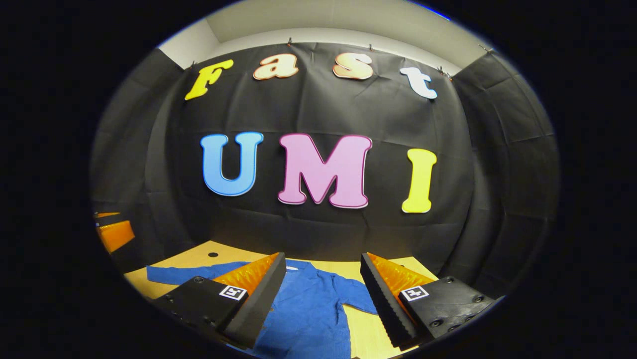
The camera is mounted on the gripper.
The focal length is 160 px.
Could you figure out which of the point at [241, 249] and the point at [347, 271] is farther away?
point at [241, 249]
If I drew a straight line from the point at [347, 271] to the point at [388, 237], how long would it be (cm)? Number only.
25.5
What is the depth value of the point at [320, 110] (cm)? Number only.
59.2
